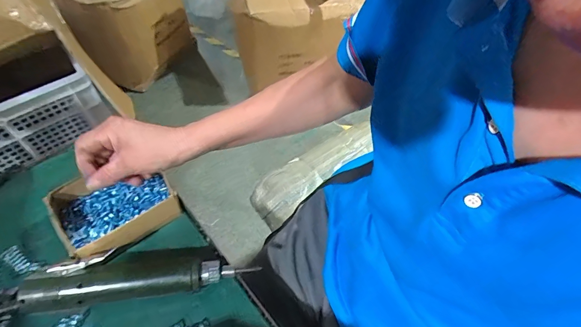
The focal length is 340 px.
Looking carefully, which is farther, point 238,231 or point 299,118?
point 238,231

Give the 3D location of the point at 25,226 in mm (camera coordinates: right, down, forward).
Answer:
(-346, 82, 447)

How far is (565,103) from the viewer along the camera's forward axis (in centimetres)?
17.4

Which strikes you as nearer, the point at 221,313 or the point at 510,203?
the point at 510,203

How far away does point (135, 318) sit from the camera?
0.385m

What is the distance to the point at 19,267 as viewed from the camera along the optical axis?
1.318ft

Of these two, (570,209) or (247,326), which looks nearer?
(570,209)

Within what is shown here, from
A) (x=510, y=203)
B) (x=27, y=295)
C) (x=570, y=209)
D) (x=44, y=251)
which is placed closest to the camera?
(x=570, y=209)

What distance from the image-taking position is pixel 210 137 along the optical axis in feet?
1.313

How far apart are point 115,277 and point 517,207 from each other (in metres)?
0.374

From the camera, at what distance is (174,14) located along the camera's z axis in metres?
1.601

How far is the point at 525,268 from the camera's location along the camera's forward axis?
19.7 centimetres

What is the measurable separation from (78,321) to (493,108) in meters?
0.444

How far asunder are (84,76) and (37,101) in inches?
4.59

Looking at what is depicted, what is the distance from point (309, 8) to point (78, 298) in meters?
1.156

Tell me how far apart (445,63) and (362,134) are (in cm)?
49.3

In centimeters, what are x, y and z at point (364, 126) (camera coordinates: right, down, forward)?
(15.7, -7.8, 72.9)

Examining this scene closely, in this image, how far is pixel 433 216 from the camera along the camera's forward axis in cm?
25.2

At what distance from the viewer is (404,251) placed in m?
0.310

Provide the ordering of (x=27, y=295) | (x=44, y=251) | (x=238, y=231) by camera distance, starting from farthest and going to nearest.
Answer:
(x=238, y=231) > (x=44, y=251) > (x=27, y=295)

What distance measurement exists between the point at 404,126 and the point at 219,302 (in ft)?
0.916

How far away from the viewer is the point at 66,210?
1.387ft

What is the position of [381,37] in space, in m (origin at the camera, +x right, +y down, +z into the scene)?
(0.083, -0.114, 0.309)
